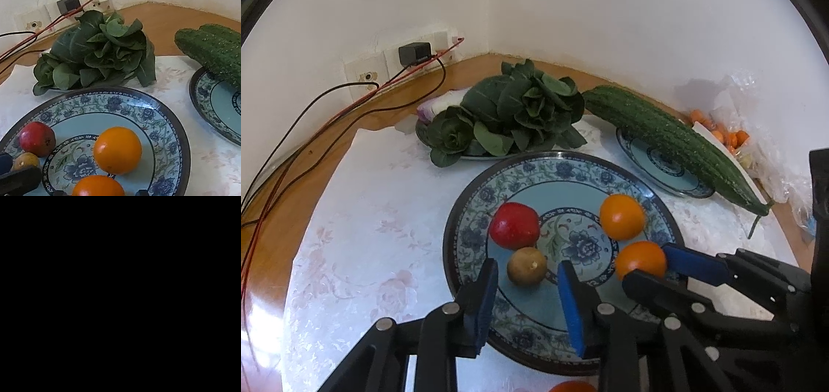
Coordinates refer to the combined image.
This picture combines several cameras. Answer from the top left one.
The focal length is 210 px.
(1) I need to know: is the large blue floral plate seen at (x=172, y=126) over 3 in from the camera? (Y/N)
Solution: Y
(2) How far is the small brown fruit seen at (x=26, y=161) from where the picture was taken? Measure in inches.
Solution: 5.7 in
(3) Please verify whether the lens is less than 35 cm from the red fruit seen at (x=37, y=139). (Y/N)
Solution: Y
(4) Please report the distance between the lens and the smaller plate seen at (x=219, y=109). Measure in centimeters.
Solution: 18.3 cm
